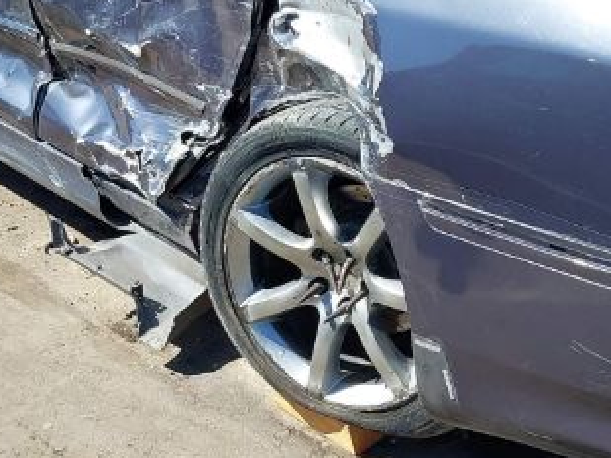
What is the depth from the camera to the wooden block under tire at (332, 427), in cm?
321.3
